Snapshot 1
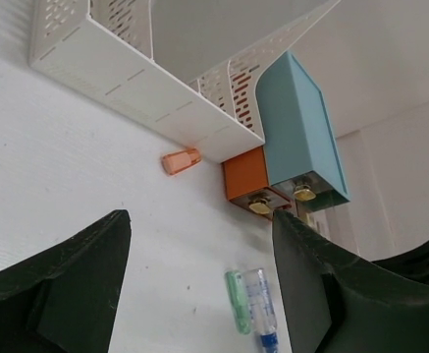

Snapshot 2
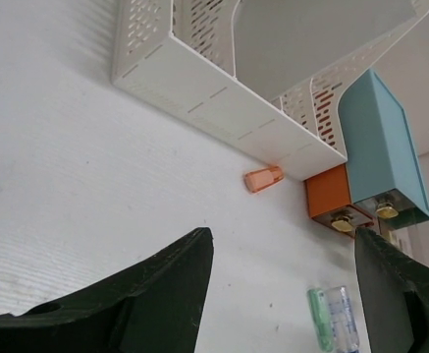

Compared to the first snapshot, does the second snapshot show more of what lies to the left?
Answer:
Yes.
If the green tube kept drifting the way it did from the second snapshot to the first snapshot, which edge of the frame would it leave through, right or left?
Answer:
Left.
